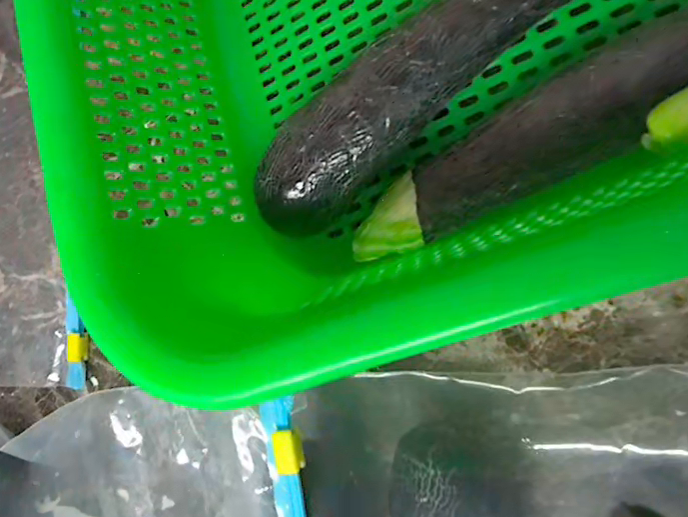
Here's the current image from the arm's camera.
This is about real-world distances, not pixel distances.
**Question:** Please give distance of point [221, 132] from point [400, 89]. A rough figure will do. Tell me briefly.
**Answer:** Measured point to point, point [221, 132] and point [400, 89] are 0.09m apart.

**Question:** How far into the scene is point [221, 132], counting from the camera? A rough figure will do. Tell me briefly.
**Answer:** The distance from the camera to point [221, 132] is 0.29m.

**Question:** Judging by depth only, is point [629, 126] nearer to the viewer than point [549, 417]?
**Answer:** yes

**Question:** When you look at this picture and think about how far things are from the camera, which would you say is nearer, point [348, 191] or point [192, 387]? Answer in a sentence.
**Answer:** Between point [348, 191] and point [192, 387], the one that comes first in depth is point [192, 387].

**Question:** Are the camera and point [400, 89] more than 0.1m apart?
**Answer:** yes

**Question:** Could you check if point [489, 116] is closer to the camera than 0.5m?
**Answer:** yes

